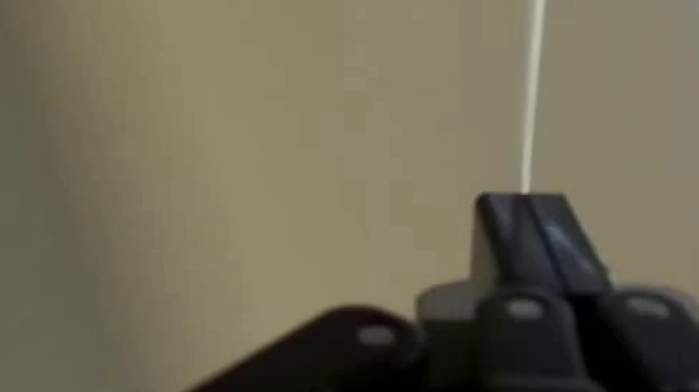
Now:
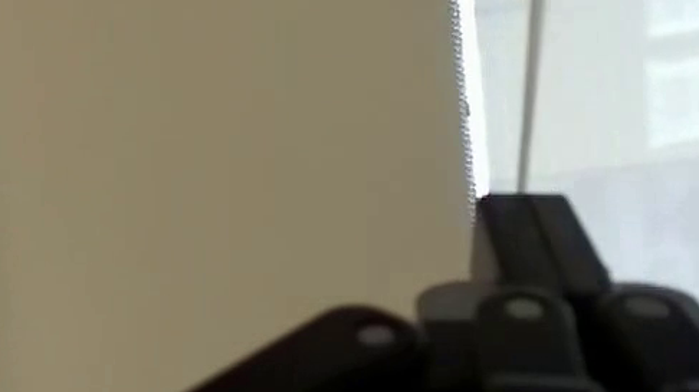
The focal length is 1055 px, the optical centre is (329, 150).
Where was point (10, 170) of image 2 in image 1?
[243, 217]
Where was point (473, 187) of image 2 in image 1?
out of view
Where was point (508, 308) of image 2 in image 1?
on the gripper
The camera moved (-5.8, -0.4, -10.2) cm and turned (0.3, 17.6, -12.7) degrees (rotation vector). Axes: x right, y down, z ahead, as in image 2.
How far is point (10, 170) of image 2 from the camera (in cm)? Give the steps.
Match in image 1: (243, 217)
Lens distortion: small
Corrected for the turn = (243, 217) rotated by (-0.3, -17.6, 12.7) degrees = (-115, 168)
Shift in x = -115 − 10 = -125 px
Pixels from centre = -115 − 329 = -444 px
Depth = (focal length × move right − pixels from centre × move ahead) ÷ shift = (1055 × (-5.8) − (-444) × (-10.2)) ÷ (-125) = (-6119 − 4528.8) ÷ (-125) = -10647.8 ÷ (-125) = 85.2 cm
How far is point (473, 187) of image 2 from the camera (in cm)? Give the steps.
Match in image 1: out of view, so can't triangulate
Estimated depth ≈ 87.8 cm
